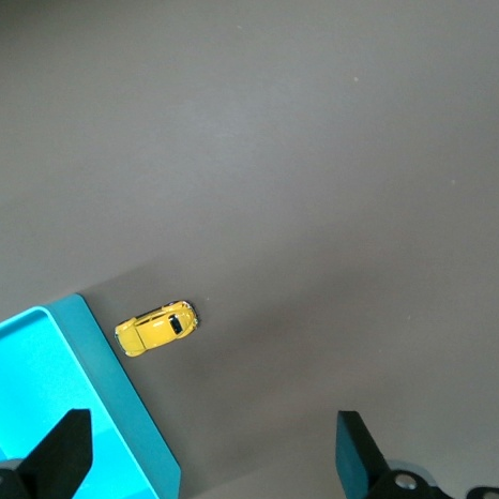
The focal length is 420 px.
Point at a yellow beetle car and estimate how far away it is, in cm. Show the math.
Location: (168, 323)
Edge pixels: (119, 343), (195, 312)
Span in the image = √((195 - 119)² + (343 - 312)²) = 82 px
True span ≈ 10.7 cm
Distance = focal length × true span / span in the image = 420 × 10.7 / 82 = 54.8 cm
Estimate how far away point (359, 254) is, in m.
0.532
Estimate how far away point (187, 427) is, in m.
0.582
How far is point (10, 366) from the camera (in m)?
0.564
